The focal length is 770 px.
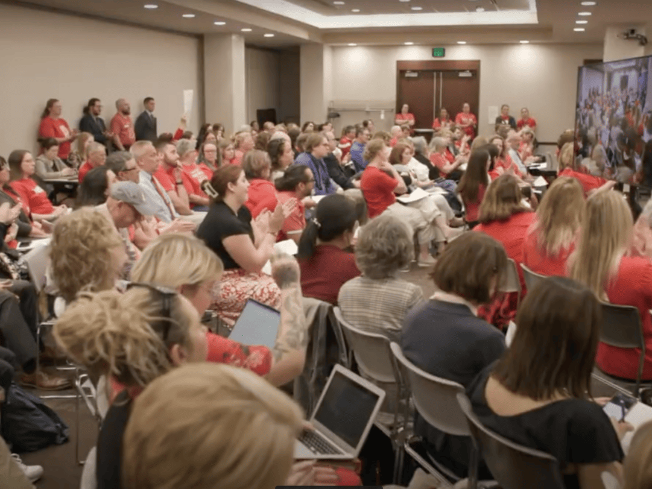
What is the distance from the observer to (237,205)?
14.1ft

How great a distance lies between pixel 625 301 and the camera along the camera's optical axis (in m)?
3.51

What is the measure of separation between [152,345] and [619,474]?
47.0 inches

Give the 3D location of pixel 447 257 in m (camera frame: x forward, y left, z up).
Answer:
(2.79, -0.44, -0.05)

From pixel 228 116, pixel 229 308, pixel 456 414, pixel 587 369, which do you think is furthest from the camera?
pixel 228 116

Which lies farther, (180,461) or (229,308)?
(229,308)

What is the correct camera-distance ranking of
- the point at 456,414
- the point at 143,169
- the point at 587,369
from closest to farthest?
the point at 587,369
the point at 456,414
the point at 143,169

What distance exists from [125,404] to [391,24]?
1617 cm

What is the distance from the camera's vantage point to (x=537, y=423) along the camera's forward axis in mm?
2005

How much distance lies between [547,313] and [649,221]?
304 centimetres

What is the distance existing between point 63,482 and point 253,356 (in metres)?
1.70

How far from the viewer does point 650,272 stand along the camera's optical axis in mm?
3494

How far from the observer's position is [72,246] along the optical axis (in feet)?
10.6

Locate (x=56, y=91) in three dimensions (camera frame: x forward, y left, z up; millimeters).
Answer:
(11519, 4021, 2285)

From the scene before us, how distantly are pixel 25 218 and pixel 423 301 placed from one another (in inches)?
153

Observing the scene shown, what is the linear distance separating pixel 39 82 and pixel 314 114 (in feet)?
29.6

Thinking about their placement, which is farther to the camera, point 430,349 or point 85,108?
point 85,108

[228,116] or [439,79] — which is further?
[439,79]

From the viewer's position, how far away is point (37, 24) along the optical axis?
11.0m

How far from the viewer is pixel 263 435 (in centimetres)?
103

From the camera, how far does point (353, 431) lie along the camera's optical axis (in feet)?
8.16

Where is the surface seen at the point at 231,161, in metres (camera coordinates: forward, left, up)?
(9.40, 1.14, 1.01)

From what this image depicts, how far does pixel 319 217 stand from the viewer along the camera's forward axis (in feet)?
12.1
